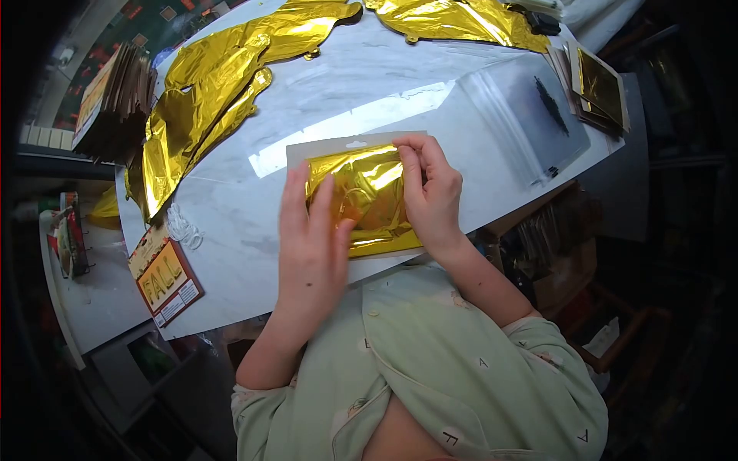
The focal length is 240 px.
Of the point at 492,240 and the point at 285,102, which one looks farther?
the point at 492,240

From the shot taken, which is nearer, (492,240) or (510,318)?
(510,318)

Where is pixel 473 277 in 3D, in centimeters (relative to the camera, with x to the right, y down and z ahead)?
(12.8, 7.0, 27.5)

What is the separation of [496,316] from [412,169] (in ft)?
0.767

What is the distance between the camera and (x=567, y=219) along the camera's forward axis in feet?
2.005

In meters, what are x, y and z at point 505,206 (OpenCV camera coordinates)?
(0.193, -0.023, 0.305)

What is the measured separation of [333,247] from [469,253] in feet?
0.535

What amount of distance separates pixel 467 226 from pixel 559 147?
0.244 m

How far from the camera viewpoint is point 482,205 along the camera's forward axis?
0.303 metres

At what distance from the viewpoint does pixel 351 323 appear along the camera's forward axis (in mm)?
269

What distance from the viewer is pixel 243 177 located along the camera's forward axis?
0.297m

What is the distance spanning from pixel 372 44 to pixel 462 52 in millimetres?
148

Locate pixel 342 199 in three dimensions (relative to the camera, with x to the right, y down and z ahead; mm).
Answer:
(-38, -29, 290)

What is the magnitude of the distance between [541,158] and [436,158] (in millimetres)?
226

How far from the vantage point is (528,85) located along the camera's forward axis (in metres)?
0.296

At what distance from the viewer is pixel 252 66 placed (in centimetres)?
28.1

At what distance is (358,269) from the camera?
0.303 m

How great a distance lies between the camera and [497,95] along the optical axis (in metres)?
0.296

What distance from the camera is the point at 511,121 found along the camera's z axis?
298mm

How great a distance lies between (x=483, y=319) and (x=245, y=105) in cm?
43.9
